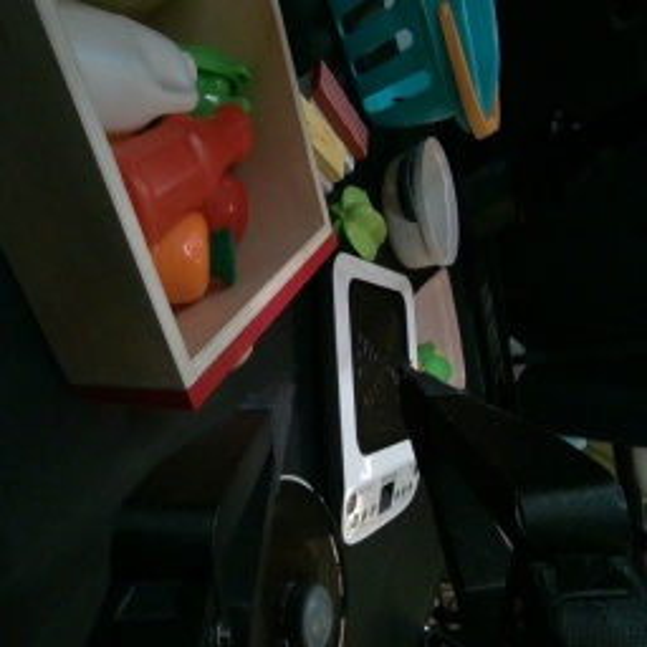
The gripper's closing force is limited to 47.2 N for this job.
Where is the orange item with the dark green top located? It is inside the wooden box, next to the red items.
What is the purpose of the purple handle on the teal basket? The handle is orange, not purple.
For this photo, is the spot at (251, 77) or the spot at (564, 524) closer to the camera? The spot at (564, 524)
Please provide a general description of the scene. A dimly lit black surface holds a wooden box of colourful toy-like food items, a white-framed device resembling a toy cooktop, several bowls or containers and a teal basket. A round lid with a knob lies near the bottom of the view. Two dark gripper fingers extend into the scene from the lower edge.
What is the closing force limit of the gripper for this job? The closing force of the gripper is limited to 47.2 N.
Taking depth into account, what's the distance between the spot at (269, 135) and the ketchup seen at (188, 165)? 5.4 cm
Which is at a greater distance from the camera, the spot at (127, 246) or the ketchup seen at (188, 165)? The ketchup seen at (188, 165)
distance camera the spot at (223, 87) 17.5 cm
